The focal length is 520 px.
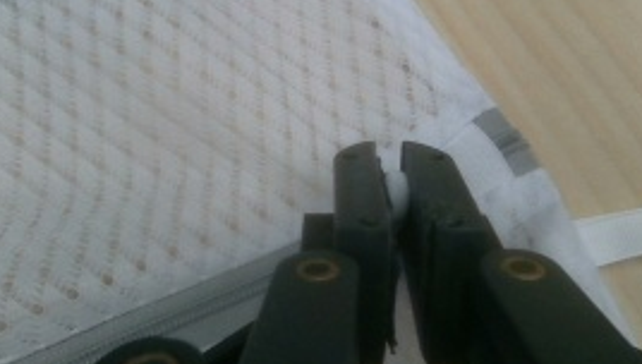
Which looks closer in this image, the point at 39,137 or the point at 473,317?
the point at 473,317

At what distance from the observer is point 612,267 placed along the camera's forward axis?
125mm

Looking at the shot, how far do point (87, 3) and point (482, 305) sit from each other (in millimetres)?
128

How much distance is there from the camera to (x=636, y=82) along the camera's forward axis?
0.446 ft

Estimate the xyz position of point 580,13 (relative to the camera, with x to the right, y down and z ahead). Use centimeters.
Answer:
(7.3, -4.7, 14.0)

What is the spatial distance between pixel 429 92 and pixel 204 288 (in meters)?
0.07

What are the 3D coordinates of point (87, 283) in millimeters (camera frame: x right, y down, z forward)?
(-45, 20, 104)

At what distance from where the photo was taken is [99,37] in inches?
5.41

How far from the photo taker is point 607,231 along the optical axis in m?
0.13

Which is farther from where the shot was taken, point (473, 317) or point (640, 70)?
point (640, 70)

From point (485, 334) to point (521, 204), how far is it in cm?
5.0

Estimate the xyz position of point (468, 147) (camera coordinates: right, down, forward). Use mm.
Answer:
(33, -8, 116)

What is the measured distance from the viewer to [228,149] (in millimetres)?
131

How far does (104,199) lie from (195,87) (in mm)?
36

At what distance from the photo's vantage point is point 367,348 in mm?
76

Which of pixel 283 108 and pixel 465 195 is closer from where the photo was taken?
pixel 465 195

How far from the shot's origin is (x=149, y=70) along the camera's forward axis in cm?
13.6

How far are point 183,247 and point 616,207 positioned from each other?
10.5cm

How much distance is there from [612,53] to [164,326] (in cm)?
13.1

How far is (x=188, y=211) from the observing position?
0.13 metres

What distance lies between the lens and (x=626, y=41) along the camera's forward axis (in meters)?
0.14
